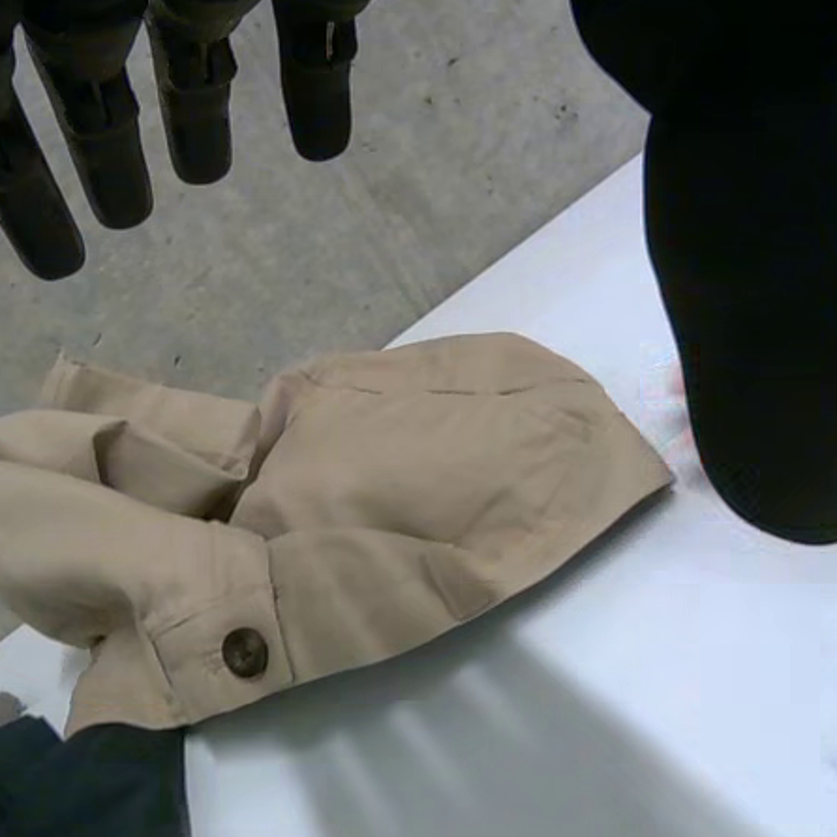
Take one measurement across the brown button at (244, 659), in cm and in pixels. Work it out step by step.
Physical size: about 1.8 cm
Edges: (244, 627), (244, 678)
Size in the image = 678 - 627 = 51 px
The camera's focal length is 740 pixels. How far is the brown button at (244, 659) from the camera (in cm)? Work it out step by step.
Distance = focal length * physical size / size in the image = 740 * 1.8 / 51 = 26.1 cm
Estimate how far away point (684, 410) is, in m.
0.317
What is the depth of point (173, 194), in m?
0.588
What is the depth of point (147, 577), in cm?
29.7
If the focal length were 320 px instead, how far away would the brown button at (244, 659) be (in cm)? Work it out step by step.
Distance = focal length * physical size / size in the image = 320 * 1.8 / 51 = 11.3 cm
